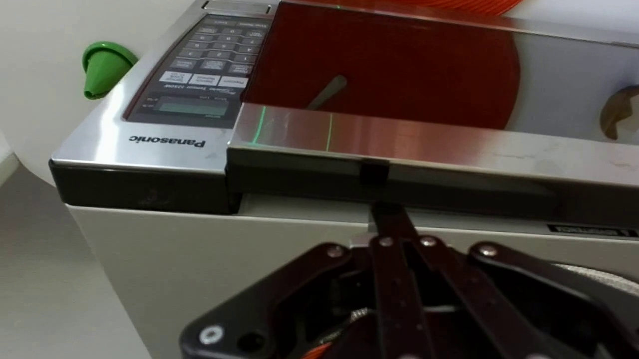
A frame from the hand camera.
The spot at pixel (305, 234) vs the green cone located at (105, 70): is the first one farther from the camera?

no

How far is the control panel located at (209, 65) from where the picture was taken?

Approximately 26.9 centimetres.

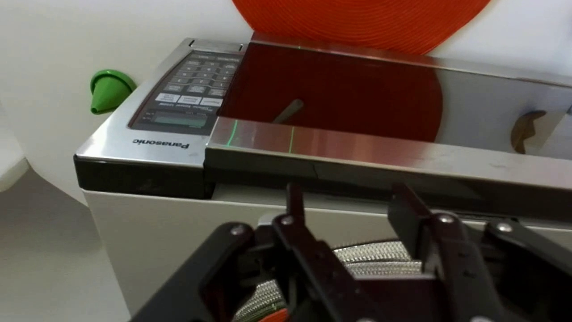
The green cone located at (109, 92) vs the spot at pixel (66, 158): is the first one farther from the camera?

no

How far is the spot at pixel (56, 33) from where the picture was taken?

Approximately 46.4 centimetres.

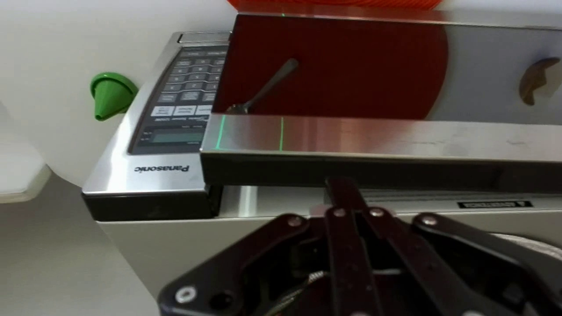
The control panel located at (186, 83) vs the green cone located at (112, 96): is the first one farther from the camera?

no

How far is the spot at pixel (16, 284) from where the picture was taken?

Approximately 66.6 centimetres.

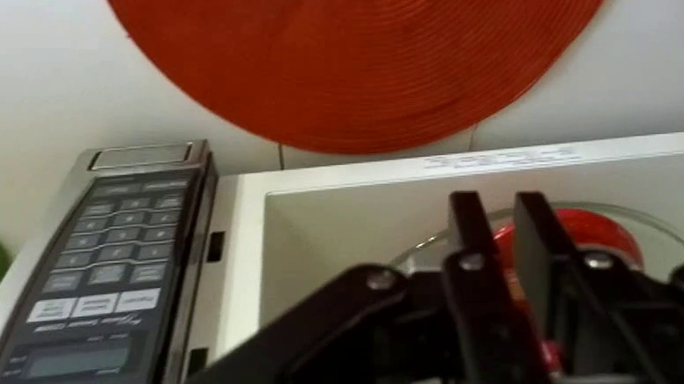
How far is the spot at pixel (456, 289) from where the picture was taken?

Approximately 11.8 centimetres.

